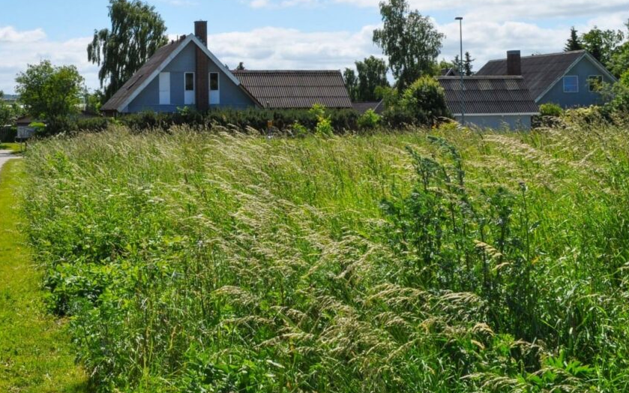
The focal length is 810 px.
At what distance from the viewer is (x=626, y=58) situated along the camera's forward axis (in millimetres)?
70117

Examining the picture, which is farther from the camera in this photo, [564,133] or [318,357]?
[564,133]

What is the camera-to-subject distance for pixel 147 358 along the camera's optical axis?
5.98m

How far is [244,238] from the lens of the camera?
639 centimetres

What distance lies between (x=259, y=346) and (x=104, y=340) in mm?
1906

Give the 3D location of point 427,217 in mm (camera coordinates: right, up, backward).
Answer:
(784, -148, -5588)

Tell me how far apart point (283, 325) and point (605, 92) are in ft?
181

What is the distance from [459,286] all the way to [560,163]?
4116 millimetres

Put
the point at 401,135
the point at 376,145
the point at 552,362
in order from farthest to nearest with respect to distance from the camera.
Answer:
the point at 401,135, the point at 376,145, the point at 552,362

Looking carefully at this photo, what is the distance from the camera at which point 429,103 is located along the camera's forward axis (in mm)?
45810

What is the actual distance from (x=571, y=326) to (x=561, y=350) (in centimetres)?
74

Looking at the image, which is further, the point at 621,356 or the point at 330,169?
the point at 330,169

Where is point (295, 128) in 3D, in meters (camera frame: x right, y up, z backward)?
(-0.54, 1.97, -23.49)

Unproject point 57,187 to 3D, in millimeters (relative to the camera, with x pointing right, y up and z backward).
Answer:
(-4409, 149, -13948)

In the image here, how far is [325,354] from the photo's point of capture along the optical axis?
15.4ft

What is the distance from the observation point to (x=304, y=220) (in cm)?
745

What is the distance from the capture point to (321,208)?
828cm

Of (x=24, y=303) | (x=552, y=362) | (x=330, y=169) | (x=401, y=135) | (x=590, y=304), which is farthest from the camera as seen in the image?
(x=401, y=135)

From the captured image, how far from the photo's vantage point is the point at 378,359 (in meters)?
4.34

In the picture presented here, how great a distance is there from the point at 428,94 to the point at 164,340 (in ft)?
136

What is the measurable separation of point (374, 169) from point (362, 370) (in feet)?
20.8

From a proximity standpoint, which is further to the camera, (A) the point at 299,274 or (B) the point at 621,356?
(A) the point at 299,274

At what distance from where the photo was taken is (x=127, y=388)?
5.59 metres
